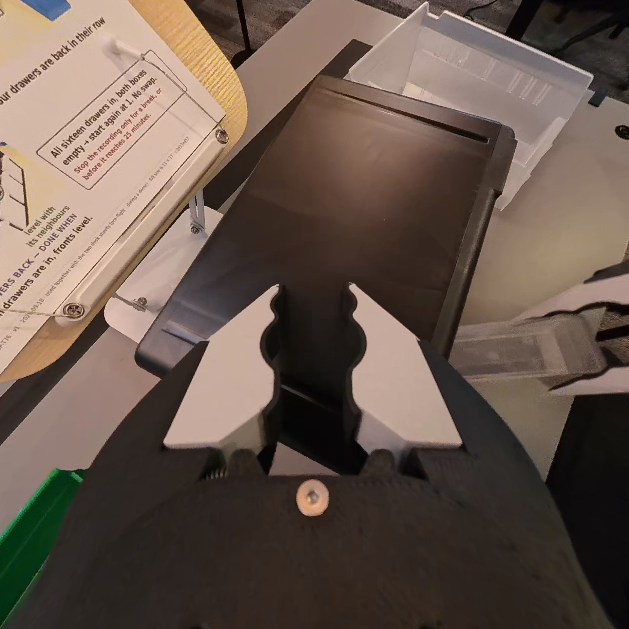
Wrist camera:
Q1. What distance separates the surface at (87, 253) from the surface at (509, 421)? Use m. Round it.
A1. About 0.48 metres.

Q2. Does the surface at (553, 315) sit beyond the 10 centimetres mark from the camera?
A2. Yes.

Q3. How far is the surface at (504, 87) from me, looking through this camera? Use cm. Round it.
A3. About 44 centimetres.

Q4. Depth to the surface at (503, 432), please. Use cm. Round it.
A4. About 6 centimetres.

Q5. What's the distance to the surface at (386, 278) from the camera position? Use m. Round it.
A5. About 0.16 metres.

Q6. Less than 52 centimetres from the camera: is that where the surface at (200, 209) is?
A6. Yes.

